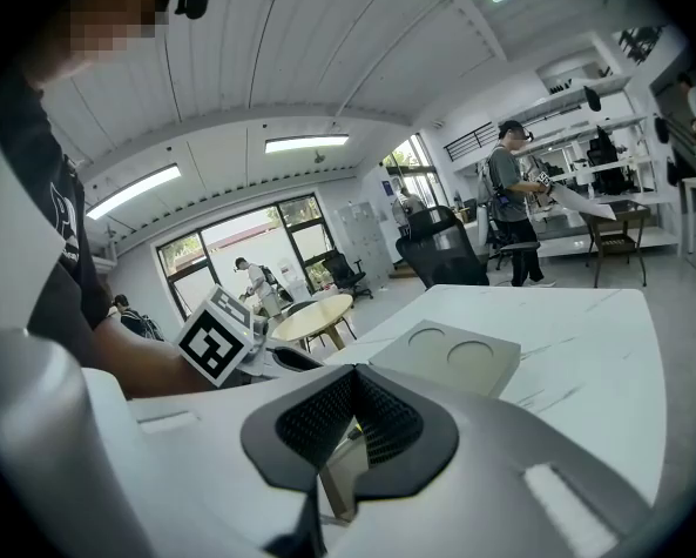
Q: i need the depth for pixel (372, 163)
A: 365.5 cm.
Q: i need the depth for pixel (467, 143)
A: 512.3 cm.
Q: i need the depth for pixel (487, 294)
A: 46.5 cm.
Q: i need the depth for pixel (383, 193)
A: 435.9 cm.
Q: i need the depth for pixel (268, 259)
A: 347.9 cm.
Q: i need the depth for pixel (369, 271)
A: 370.1 cm.
